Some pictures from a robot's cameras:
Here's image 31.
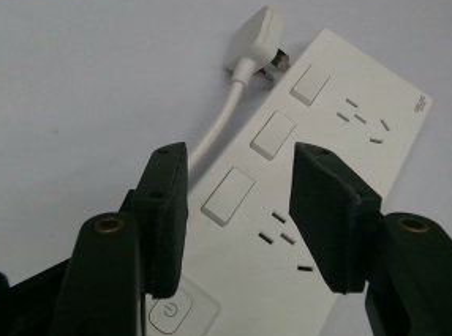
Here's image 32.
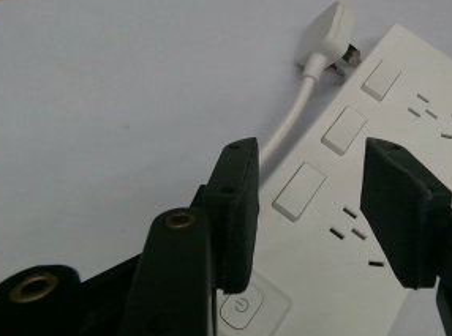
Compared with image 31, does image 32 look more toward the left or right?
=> left
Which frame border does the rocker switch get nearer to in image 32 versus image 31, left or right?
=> right
